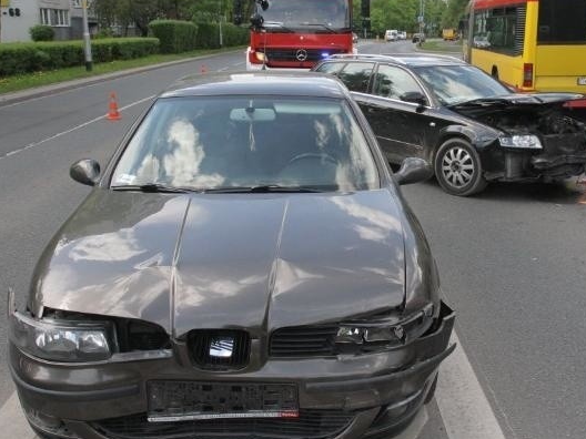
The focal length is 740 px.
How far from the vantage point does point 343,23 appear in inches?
746

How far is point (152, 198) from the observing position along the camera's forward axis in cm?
384

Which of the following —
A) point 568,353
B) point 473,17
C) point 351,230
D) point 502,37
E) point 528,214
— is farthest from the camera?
point 473,17

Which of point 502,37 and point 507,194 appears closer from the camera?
point 507,194

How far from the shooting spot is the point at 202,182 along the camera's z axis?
4.01 m

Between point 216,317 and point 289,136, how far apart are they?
174 centimetres

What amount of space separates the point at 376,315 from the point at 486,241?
4.17 metres

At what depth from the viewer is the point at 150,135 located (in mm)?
4437

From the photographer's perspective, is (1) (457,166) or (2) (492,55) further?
(2) (492,55)

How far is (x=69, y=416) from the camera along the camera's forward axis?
290 centimetres

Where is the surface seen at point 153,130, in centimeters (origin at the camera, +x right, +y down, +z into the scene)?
(-83, -54, 448)

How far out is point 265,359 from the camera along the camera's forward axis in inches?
110

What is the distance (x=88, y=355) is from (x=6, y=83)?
23.5 meters

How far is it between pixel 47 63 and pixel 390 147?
81.9 feet

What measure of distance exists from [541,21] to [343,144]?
12.4 m

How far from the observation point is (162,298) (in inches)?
115

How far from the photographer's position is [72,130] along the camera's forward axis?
14.8 m

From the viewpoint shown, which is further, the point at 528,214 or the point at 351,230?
the point at 528,214

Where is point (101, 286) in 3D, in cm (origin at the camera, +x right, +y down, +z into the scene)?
(-76, 27, 303)

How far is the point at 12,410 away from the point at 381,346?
1974mm

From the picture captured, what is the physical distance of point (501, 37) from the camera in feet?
58.6

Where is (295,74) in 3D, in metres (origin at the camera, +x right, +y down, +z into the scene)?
(0.02, -1.04, 5.30)

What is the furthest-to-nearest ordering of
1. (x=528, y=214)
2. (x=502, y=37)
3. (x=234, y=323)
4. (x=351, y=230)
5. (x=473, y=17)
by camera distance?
(x=473, y=17) > (x=502, y=37) > (x=528, y=214) > (x=351, y=230) > (x=234, y=323)
